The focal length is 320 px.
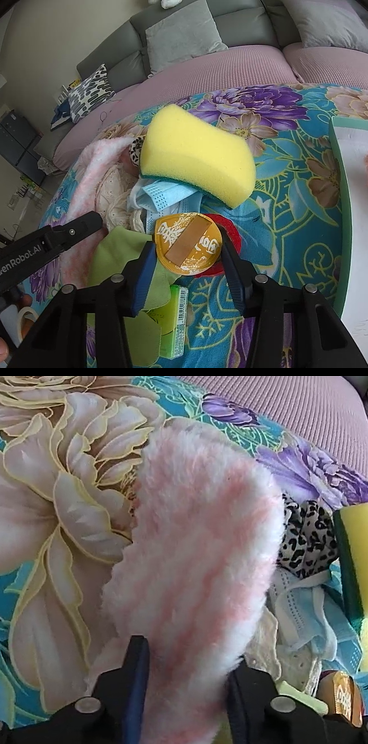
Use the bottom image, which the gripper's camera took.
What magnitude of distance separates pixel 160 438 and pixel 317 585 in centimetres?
10.5

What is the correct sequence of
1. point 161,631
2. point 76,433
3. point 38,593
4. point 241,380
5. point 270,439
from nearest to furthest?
1. point 161,631
2. point 38,593
3. point 76,433
4. point 270,439
5. point 241,380

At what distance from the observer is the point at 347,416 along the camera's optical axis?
46.2 centimetres

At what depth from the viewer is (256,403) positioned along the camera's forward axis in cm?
38.2

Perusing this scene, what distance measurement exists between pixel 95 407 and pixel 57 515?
136 mm

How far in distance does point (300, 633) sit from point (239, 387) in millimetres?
375

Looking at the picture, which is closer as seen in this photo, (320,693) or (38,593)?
(320,693)

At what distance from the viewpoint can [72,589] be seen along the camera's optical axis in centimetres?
18.2

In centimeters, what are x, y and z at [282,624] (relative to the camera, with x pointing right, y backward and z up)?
(4.5, -14.2, -3.0)

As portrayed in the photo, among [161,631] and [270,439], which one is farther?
[270,439]

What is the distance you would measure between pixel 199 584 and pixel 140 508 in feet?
0.16

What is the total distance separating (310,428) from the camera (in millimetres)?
389

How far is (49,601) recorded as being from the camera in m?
0.17

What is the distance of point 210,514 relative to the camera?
0.12 m

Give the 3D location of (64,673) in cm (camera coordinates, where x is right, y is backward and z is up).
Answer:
(-6.4, -15.5, -6.0)

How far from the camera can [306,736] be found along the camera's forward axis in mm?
66

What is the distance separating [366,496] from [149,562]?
301 millimetres

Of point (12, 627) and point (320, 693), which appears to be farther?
point (12, 627)

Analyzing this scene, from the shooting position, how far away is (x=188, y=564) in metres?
0.12

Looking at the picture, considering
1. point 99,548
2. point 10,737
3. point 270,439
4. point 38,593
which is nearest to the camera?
point 10,737

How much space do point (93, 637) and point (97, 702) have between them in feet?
0.32

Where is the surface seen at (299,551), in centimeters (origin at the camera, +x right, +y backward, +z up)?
(6.2, -16.5, 0.4)

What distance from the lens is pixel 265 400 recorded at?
0.39 metres
